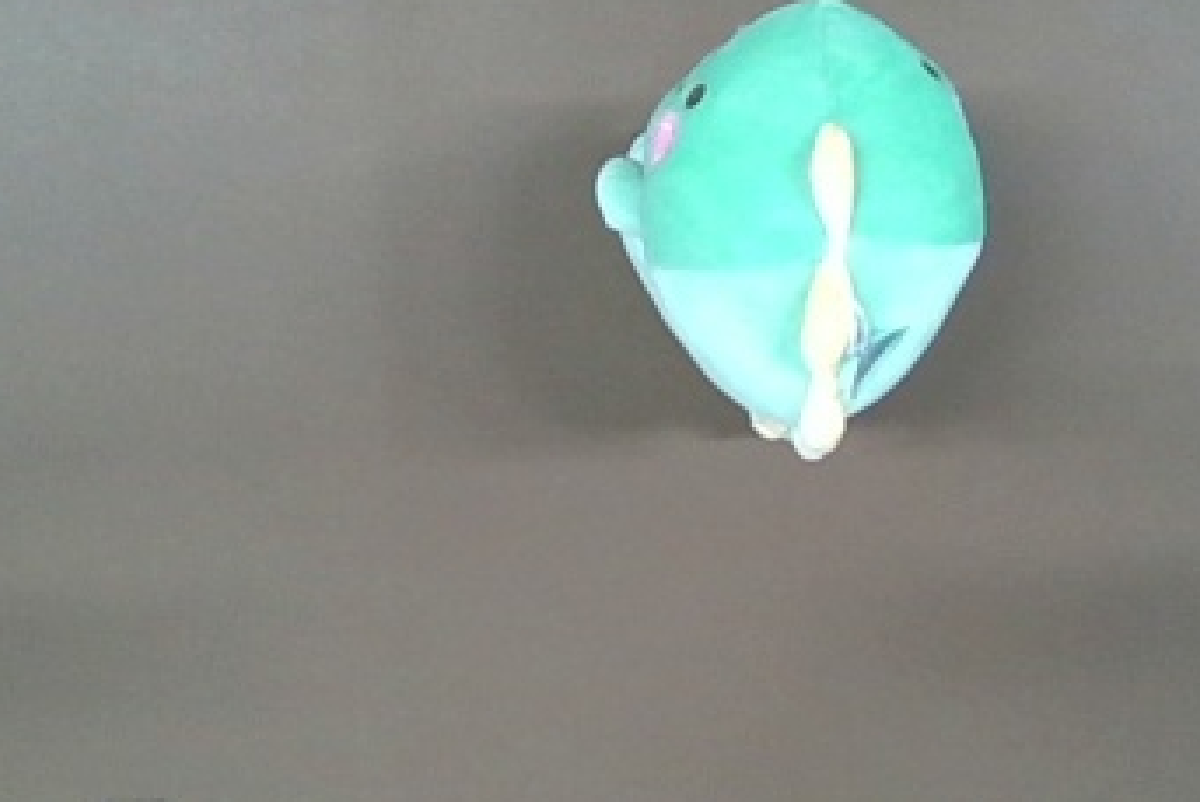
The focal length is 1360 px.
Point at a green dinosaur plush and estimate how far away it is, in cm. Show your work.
Pixel: (795, 208)
Edges: (680, 341), (942, 79)
Size in pixels = √((942 − 680)² + (341 − 79)²) = 371 px
Physical size ≈ 10.9 cm
Distance from the camera = focal length × physical size ÷ size in pixels = 1360 × 10.9 ÷ 371 = 40.0 cm
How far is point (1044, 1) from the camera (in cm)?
53.8
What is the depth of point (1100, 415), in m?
0.563
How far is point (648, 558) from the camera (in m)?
0.574
